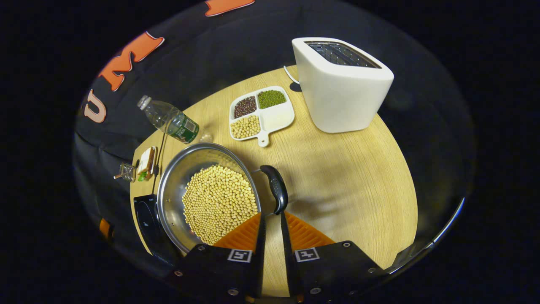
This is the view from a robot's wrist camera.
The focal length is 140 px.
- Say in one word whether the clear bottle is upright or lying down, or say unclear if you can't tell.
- Unclear
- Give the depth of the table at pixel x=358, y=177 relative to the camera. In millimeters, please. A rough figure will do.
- 202 mm.
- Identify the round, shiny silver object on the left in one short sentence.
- It is a metal bowl or pan holding pale yellow beans.
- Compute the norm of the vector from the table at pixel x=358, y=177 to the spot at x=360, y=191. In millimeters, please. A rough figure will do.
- 29 mm.
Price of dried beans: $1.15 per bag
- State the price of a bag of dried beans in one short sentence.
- A bag of dried beans costs $1.15.
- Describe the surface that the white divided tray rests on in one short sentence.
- It rests on a light wooden table with curved-looking edges.
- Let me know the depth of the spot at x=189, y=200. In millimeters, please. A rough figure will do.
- 272 mm.
